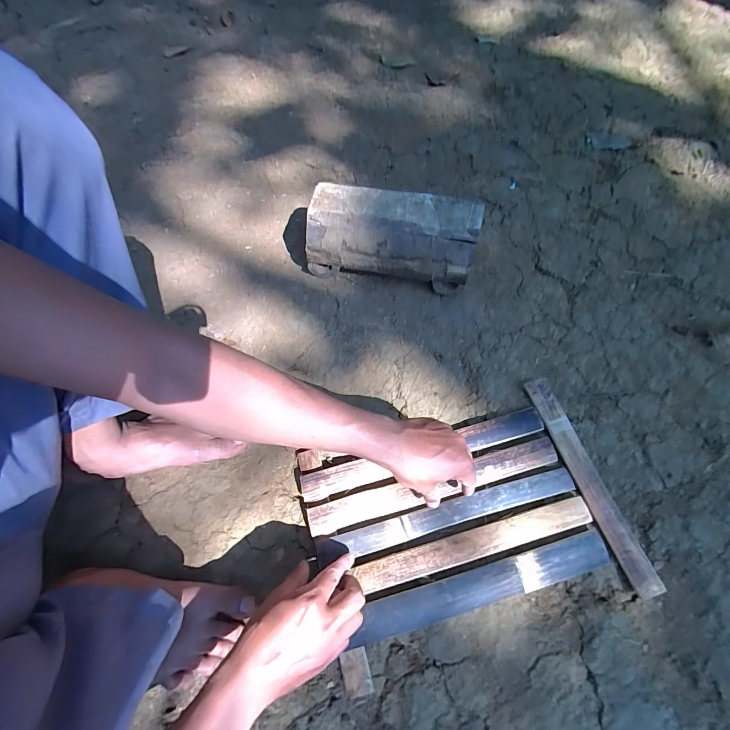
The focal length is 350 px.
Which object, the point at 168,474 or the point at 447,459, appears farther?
the point at 168,474

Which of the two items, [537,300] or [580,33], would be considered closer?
[537,300]

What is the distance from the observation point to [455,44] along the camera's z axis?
95.1 centimetres

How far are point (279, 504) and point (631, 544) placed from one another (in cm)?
45.9

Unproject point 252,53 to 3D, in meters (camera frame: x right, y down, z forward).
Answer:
(-0.353, -0.978, 1.100)

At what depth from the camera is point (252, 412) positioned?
1.031ft

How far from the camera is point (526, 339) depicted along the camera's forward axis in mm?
595

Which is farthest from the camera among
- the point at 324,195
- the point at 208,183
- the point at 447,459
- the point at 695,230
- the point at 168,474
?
the point at 208,183

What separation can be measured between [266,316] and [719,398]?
74.0cm

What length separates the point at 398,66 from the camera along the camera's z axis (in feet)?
3.089

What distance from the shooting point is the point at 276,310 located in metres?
0.641

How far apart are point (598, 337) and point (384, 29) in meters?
1.053

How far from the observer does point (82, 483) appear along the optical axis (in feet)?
1.599

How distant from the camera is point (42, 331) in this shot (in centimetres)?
21.8

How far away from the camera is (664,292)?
0.619 meters

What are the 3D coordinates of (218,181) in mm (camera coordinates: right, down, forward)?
(-337, -423, 810)

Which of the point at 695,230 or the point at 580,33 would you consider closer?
the point at 695,230

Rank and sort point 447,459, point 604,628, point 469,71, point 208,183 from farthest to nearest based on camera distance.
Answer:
point 469,71 → point 208,183 → point 604,628 → point 447,459

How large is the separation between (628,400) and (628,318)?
0.151 metres

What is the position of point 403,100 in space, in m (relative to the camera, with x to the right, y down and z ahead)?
(0.097, -0.663, 0.878)

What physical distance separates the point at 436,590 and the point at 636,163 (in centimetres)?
92.5

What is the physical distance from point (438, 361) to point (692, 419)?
0.382 meters

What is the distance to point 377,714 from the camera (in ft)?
1.333
